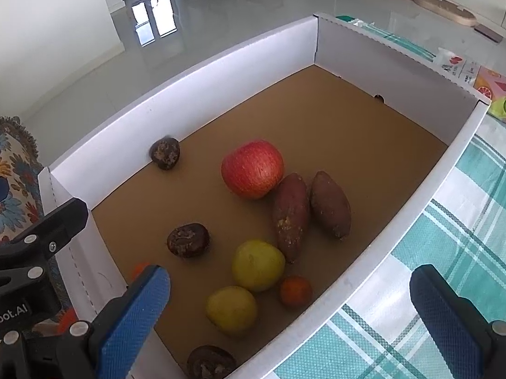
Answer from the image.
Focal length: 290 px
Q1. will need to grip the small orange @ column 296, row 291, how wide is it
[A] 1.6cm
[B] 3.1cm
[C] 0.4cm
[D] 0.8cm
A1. [B] 3.1cm

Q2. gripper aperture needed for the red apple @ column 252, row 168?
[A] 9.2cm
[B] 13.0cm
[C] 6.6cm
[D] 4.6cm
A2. [C] 6.6cm

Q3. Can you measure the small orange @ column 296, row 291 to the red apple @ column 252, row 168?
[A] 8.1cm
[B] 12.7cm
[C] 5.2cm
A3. [B] 12.7cm

